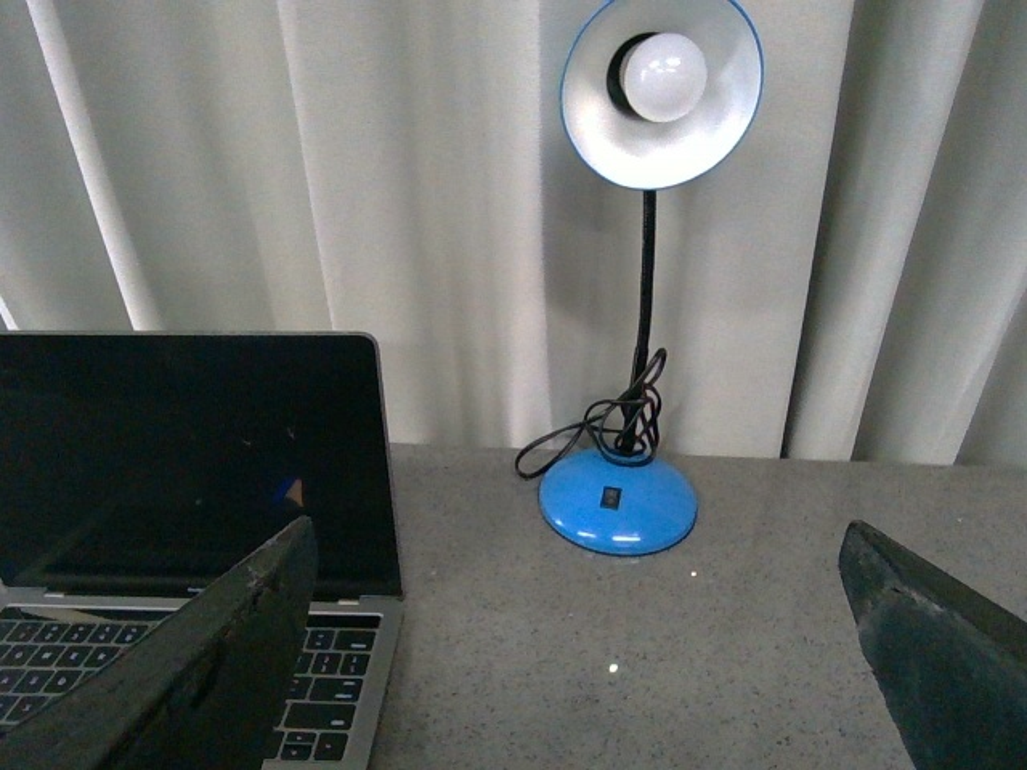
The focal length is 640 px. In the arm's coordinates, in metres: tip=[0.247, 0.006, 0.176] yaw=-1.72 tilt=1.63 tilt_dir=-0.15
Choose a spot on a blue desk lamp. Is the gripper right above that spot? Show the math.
Blue desk lamp: at (642, 287)
Going straight down, the gripper lands: below the image
Error right in the image: about 0.089 m
Error up in the image: about 0.410 m
Image right, in the arm's axes = (cos(yaw), sin(yaw)) = (cos(-1.72), sin(-1.72)) = (-0.149, -0.989)
Image up, in the arm's axes = (-sin(yaw), cos(yaw)) = (0.989, -0.149)
Move = error right * image right + error up * image up = 0.089 * (-0.149, -0.989) + 0.410 * (0.989, -0.149) = (0.392, -0.149) m
New position = tip + move = (0.247, 0.006) + (0.392, -0.149) = (0.639, -0.143) m
Distance to move = sqrt(0.392^2 + (-0.149)^2) = 0.419 m
Lined up (within 0.02 m)? 0.419 >= 0.02, so no
